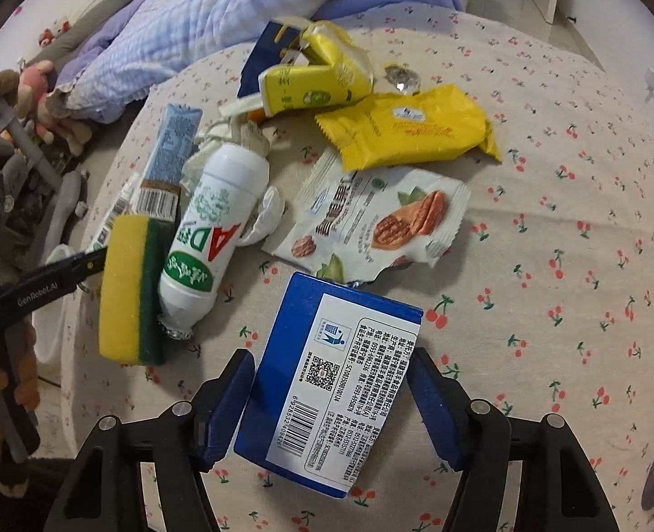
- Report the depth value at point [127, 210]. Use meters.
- It's 0.145 m away.
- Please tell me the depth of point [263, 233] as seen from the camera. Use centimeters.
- The depth is 15.6 cm.
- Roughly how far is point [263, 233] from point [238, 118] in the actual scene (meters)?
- Estimated: 0.081 m.
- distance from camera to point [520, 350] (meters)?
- 0.119 m.
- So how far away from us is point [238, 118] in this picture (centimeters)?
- That's 15.8 cm.
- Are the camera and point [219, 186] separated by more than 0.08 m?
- yes
